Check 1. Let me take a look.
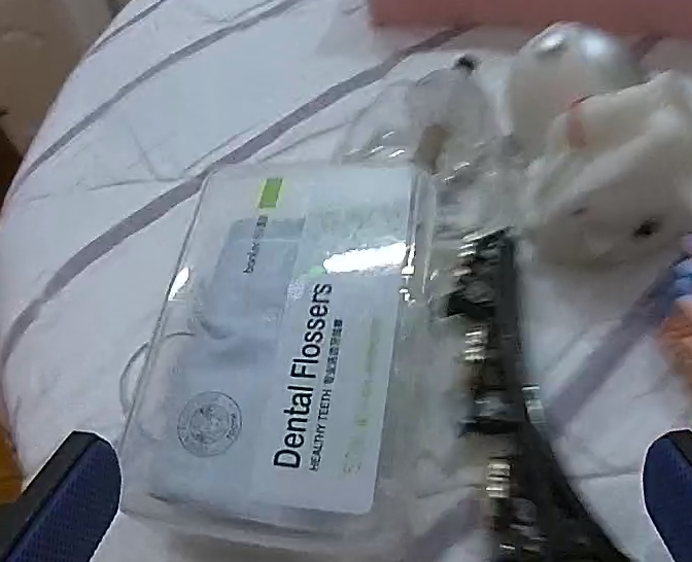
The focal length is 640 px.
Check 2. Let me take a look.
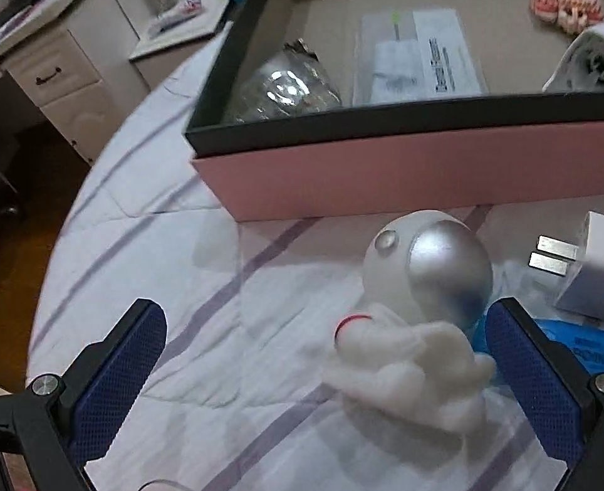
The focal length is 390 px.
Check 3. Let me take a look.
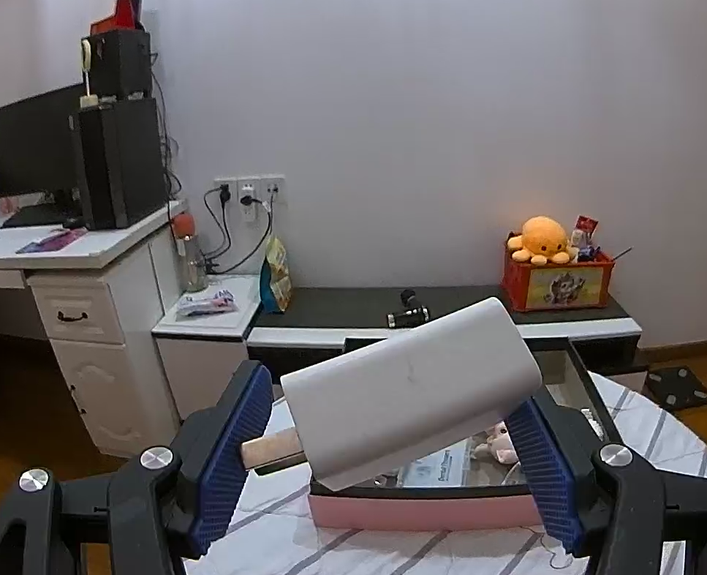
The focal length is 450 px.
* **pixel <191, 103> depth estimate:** 1345 mm
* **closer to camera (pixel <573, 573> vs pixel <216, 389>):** Pixel <573, 573>
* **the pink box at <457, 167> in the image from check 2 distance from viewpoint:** 133 mm
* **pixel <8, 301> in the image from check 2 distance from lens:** 1257 mm
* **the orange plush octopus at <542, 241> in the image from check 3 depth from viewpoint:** 1251 mm
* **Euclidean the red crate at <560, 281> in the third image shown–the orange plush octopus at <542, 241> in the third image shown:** 143 mm
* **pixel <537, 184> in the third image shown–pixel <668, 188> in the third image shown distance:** 551 mm
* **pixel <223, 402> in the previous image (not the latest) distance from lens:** 141 mm
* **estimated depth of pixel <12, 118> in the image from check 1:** 1193 mm
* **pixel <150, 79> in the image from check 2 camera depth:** 1037 mm
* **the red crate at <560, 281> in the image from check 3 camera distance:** 1277 mm
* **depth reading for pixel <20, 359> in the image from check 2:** 1102 mm
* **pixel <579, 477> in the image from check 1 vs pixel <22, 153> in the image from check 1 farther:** Pixel <22, 153> in the image from check 1
